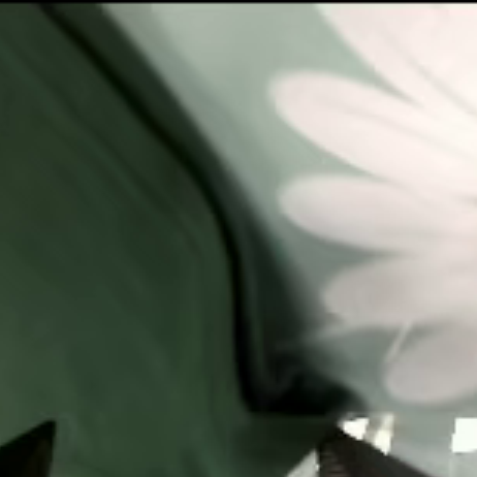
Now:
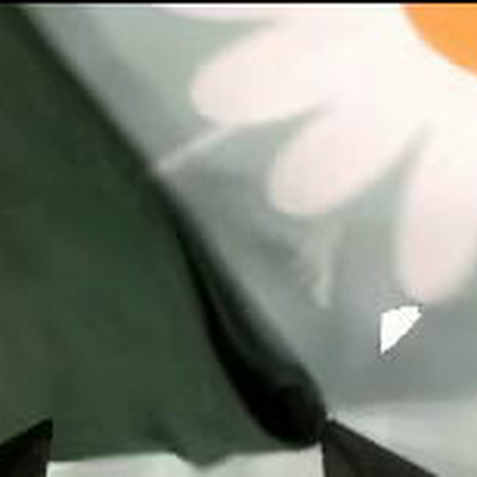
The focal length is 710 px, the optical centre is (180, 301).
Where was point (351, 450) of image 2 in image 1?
on the gripper
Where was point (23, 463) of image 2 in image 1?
on the gripper
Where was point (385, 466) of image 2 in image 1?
on the gripper
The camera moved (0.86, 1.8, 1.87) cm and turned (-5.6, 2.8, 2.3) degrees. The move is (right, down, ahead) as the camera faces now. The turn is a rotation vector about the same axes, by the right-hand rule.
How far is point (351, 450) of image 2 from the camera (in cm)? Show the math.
In image 1: it moves with the camera, so can't triangulate
Depth ~ 17.1 cm
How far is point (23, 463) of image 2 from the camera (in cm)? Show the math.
In image 1: it moves with the camera, so can't triangulate
Depth ~ 16.5 cm
